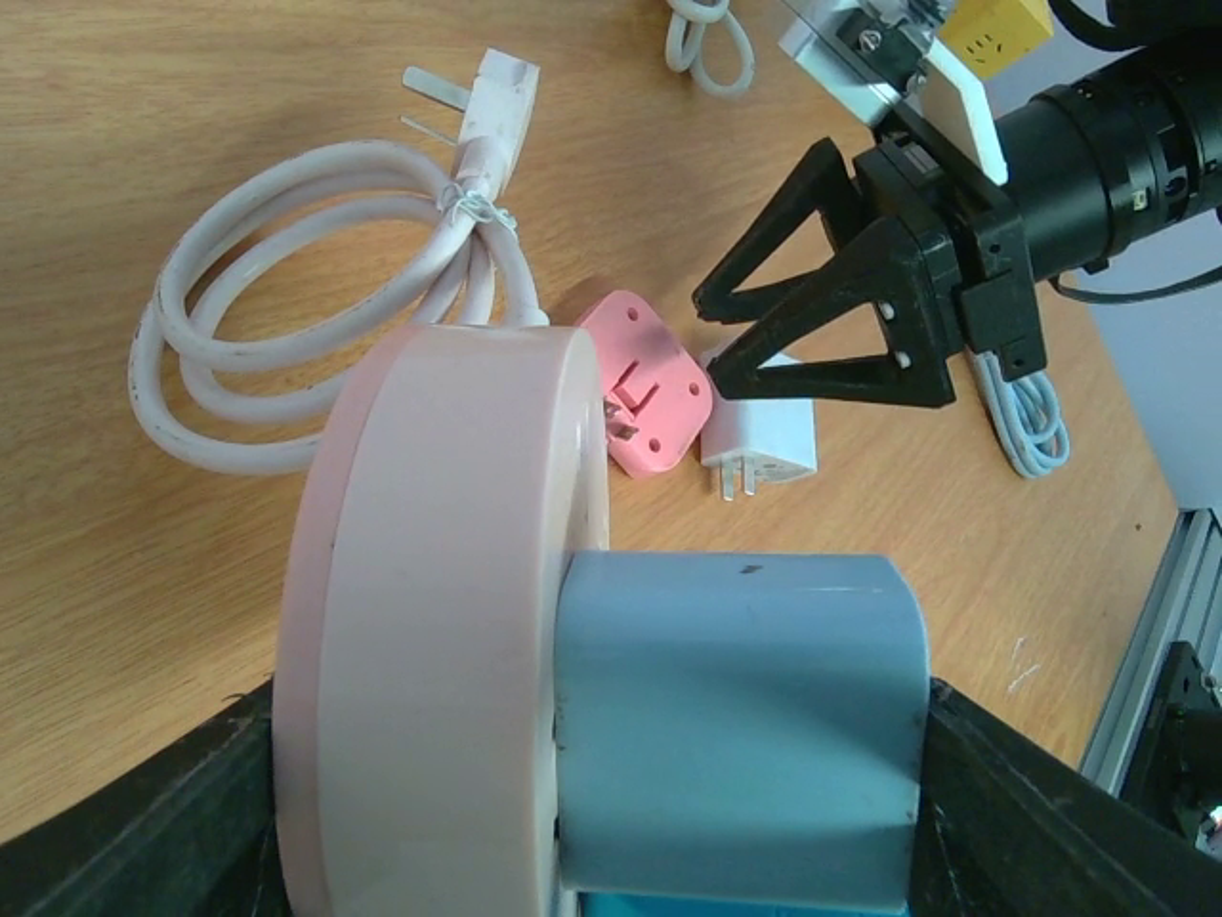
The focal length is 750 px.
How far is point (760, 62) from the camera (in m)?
0.44
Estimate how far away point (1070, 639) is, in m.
0.49
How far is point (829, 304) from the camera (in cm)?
24.6
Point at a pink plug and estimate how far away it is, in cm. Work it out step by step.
Location: (655, 390)
Edge pixels: (627, 290), (671, 467)
Span in the image = √((671 − 627)² + (467 − 290)²) = 182 px
Physical span ≈ 7.2 cm
Depth = focal length × physical span ÷ span in the image = 750 × 7.2 ÷ 182 = 29.7 cm
